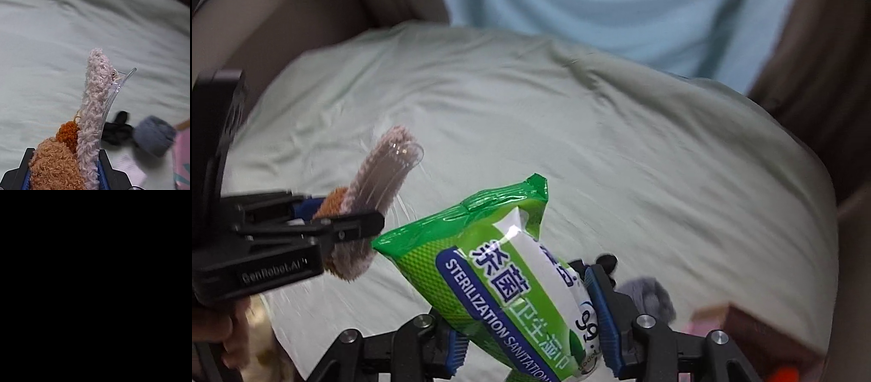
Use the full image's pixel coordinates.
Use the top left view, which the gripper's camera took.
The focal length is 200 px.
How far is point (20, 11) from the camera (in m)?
0.465
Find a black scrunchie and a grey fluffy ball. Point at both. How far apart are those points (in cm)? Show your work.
Black scrunchie: pixel (118, 128), depth ≈ 38.5 cm
Grey fluffy ball: pixel (153, 134), depth ≈ 36.1 cm
Difference in the image plane ≈ 6.9 cm
Depth difference = 38.5 - 36.1 = 2.4 cm
Total distance = sqrt(difference in the image plane^2 + depth difference^2) = sqrt(6.9^2 + 2.4^2) = 7.3 cm
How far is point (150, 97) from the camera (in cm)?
45.5
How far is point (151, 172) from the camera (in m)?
0.384
